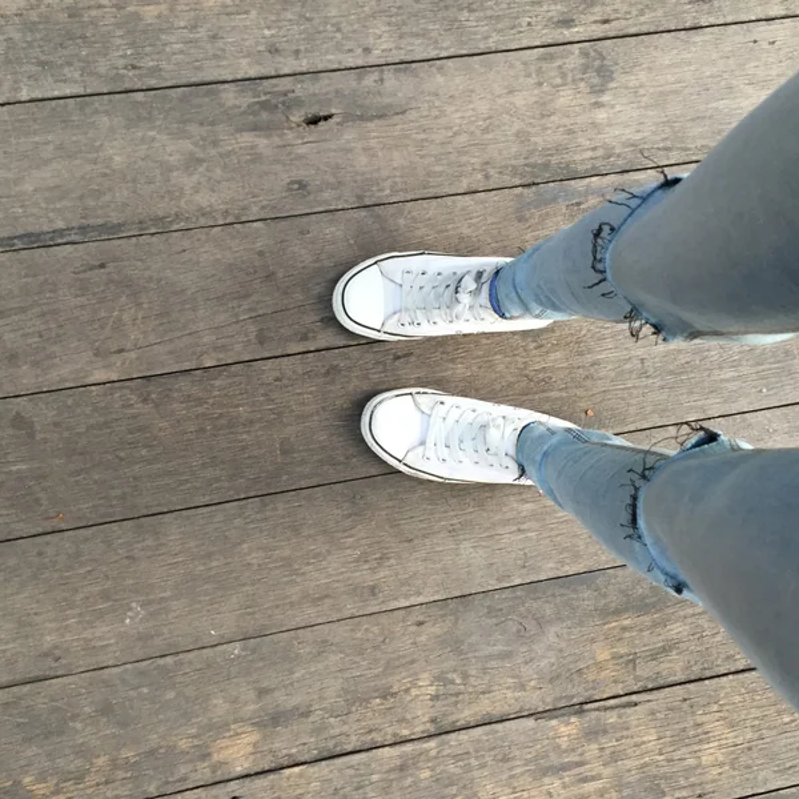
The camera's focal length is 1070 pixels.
Query: How long is it, the white sneaker located at (421, 296)? (in cm) Roughly is fine.
Result: 24 centimetres
Query: The white sneaker located at (421, 296) — how wide is it in reality? (in cm) Roughly is fine.
Result: 9 centimetres
Query: How far does the camera sit from the sneaker toe cap located at (396, 425)? (in cm) Roughly is fine.
Result: 119 centimetres
Query: Looking at the sneaker toe cap located at (396, 425), how wide is it? (in cm) Roughly is fine.
Result: 7 centimetres
Query: What's the camera depth reading for the white sneaker located at (421, 296)? (in cm) Roughly is fine.
Result: 118 centimetres
